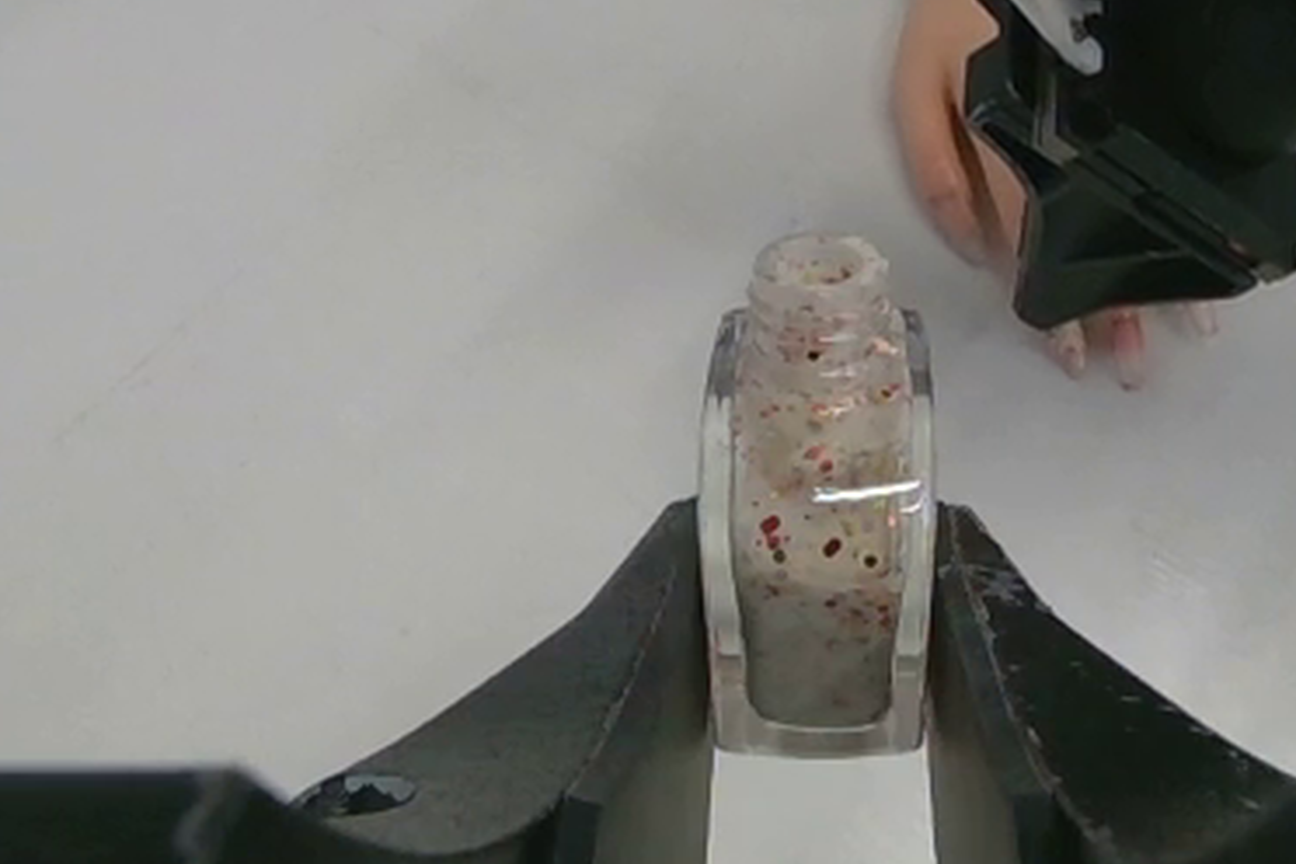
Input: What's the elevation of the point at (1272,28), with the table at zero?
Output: 16.4 centimetres
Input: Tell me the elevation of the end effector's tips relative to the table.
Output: 24.9 centimetres
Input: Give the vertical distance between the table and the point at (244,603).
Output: 0.0 centimetres
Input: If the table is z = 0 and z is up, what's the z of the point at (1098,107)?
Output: 15.0 centimetres
